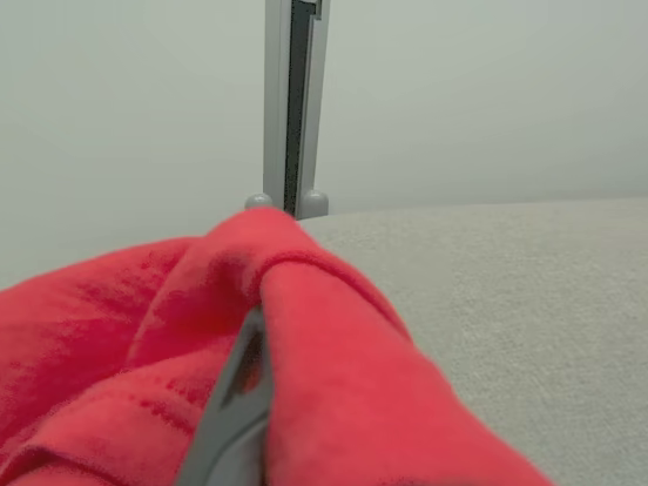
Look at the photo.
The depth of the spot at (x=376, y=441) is 66 mm.
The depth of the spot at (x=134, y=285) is 106 mm.
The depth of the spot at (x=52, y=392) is 107 mm.
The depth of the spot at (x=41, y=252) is 749 mm.
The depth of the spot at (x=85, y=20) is 626 mm.
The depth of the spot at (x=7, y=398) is 105 mm.
